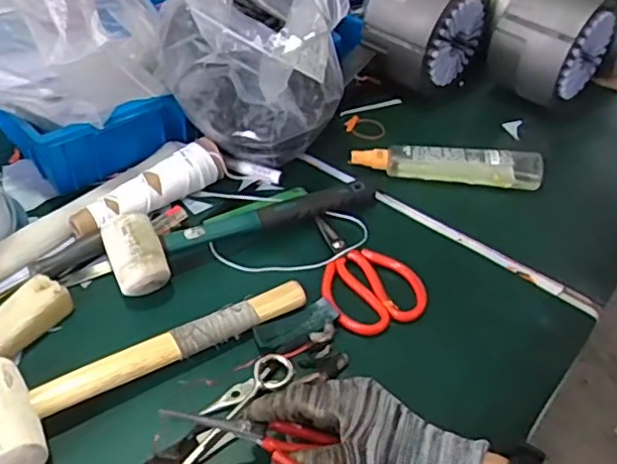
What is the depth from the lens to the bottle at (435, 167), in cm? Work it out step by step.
Edges: (350, 153), (543, 172)
True size parallel to the image plane ~ 22.7 cm
Size in the image = sqrt((543 - 350)**2 + (172 - 153)**2) = 194 px
Focal length ~ 620 px
Depth = focal length * true size / size in the image = 620 * 22.7 / 194 = 72.5 cm
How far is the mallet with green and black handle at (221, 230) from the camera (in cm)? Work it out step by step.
Edges: (111, 270), (368, 185)
True size parallel to the image plane ~ 27.5 cm
Size in the image = sqrt((368 - 111)**2 + (270 - 185)**2) = 271 px
Depth = focal length * true size / size in the image = 620 * 27.5 / 271 = 62.9 cm
